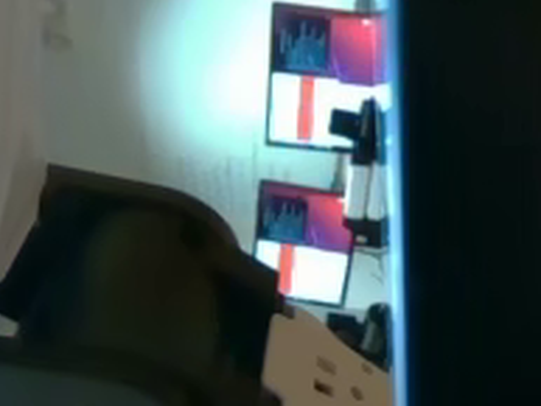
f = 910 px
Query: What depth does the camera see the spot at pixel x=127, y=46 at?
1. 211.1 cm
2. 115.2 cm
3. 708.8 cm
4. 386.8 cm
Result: 4
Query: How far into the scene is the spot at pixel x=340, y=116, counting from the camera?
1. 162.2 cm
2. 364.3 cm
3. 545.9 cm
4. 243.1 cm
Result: 4
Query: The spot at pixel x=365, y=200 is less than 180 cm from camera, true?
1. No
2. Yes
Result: 1
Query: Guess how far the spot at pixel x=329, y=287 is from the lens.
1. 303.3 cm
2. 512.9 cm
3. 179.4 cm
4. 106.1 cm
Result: 1
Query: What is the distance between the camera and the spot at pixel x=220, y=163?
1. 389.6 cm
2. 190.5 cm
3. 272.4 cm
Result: 1
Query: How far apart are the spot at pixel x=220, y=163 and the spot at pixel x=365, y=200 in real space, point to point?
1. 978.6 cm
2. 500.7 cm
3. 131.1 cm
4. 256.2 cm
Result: 3
